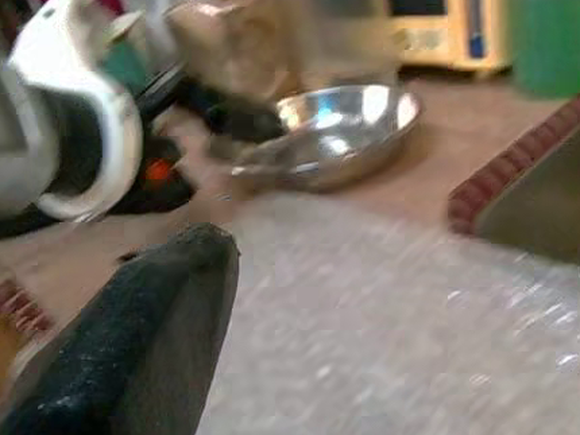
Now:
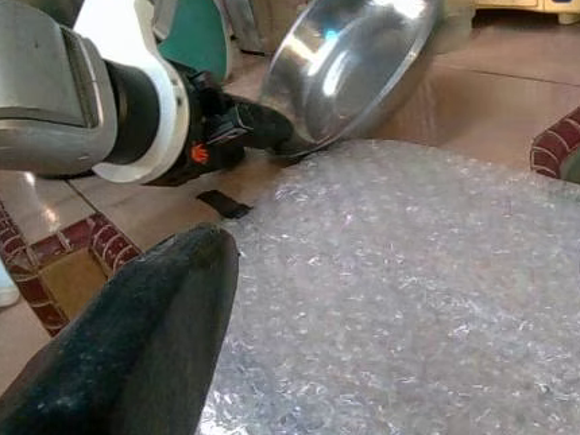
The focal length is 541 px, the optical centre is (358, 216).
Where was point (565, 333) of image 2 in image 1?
[460, 395]
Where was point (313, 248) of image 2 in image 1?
hidden
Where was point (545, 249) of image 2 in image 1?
[447, 309]
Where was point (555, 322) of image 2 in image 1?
[451, 384]
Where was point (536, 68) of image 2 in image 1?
[454, 121]
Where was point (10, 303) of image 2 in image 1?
out of view
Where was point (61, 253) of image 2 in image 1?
out of view
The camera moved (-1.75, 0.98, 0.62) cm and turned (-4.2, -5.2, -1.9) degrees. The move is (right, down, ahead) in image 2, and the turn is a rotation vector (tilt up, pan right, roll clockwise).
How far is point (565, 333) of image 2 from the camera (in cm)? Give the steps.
Same point in image 1: (460, 395)
Lens distortion: small
With the camera's turn undone = (460, 395) rotated by (4.2, 5.2, 1.9) degrees = (504, 359)
Parallax in x = 504 - 565 = -61 px
Pixels from centre = 504 - 358 = 146 px
Depth = (focal length · move right - pixels from centre · move ahead) / parallax = (541 · (-1.75) - 146 · 0.62) / (-61) = (-946.75 - 90.52) / (-61) = -1037.27 / (-61) = 17.0 cm
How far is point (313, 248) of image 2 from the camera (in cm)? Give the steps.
Same point in image 1: hidden, so can't triangulate
Estimated depth ≈ 23.9 cm
